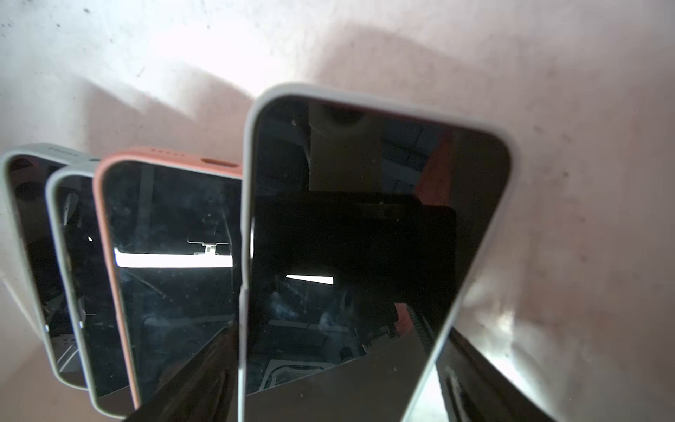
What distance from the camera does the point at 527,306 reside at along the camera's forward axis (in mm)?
84

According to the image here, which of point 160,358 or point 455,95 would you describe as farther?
point 160,358

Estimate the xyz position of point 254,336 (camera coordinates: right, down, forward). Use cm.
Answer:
(-3.0, 4.5, 8.9)

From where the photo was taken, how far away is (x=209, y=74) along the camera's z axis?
90mm

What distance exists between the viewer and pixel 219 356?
83 millimetres

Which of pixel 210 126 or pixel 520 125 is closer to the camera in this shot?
pixel 520 125

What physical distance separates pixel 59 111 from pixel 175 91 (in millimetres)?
78

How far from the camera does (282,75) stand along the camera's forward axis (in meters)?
0.083

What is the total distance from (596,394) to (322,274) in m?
0.107

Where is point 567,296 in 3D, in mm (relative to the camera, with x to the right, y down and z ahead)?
(78, 27, 79)

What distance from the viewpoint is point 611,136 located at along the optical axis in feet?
0.208

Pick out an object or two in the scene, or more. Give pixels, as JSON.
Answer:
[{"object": "phone", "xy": [366, 227]}]

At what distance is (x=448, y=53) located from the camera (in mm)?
68

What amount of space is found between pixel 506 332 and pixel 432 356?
29mm

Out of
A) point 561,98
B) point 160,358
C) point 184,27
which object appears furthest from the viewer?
point 160,358

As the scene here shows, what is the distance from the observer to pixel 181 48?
0.296 feet

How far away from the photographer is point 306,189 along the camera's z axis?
79 mm

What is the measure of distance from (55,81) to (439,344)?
204mm
